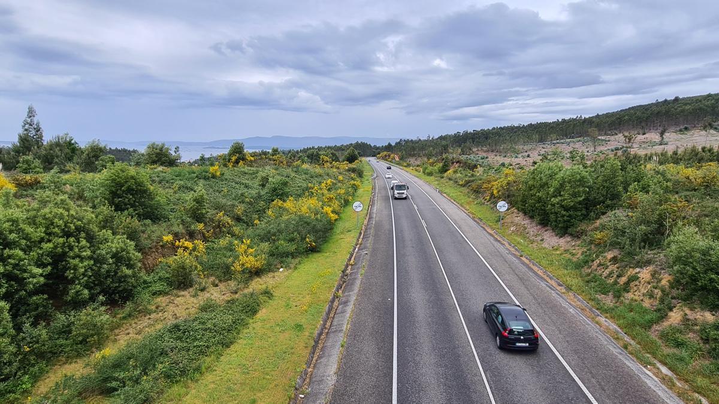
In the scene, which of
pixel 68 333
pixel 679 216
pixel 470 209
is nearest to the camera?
pixel 68 333

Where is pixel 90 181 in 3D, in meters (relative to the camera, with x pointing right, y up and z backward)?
(-18.32, 1.39, -22.47)

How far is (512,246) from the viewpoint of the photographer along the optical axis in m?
23.8

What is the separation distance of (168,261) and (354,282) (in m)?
10.1

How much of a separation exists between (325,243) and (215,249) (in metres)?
7.77

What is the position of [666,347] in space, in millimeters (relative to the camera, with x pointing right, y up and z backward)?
(11030, -5230, -11867)

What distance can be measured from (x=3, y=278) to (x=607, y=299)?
24.0 m

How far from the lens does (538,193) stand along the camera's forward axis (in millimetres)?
25531

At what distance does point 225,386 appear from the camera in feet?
33.4

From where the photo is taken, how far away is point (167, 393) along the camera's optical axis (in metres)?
9.77

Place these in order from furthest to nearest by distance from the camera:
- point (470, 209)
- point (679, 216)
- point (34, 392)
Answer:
point (470, 209) → point (679, 216) → point (34, 392)

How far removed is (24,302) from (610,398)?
19662 millimetres

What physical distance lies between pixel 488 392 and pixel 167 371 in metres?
10.0

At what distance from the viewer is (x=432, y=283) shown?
1797 centimetres

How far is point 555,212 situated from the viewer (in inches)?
922

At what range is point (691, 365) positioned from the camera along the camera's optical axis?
1085cm

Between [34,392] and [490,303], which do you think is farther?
[490,303]

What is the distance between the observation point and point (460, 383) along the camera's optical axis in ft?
35.0

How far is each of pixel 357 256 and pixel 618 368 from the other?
14.6 m

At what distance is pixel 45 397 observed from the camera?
9.43 meters

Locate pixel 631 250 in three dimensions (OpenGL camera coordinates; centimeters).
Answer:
(1356, -242, -1645)

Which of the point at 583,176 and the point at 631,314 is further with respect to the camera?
the point at 583,176

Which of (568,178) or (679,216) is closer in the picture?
(679,216)
